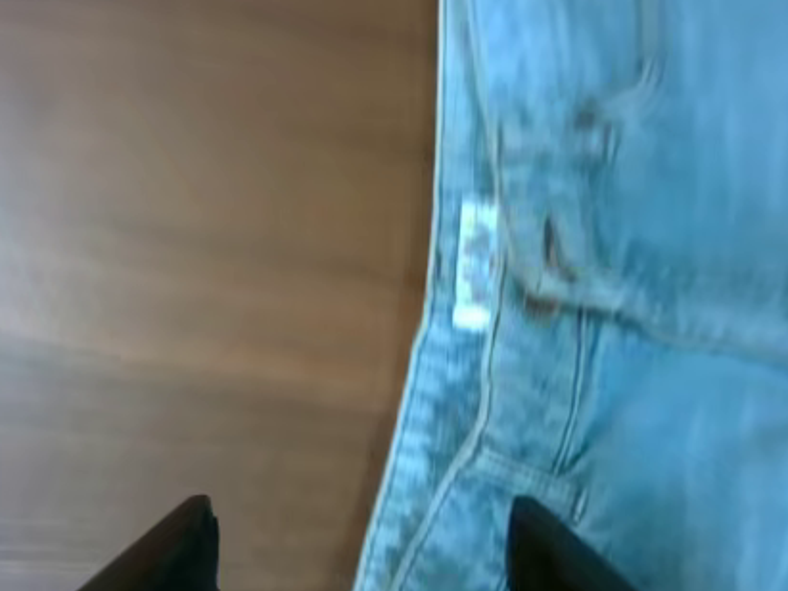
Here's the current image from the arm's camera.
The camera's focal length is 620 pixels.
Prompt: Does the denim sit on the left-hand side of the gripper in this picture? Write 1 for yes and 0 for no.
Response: 0

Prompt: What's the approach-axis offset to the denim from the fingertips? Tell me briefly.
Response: Roughly 22.0 centimeters ahead of the tips.

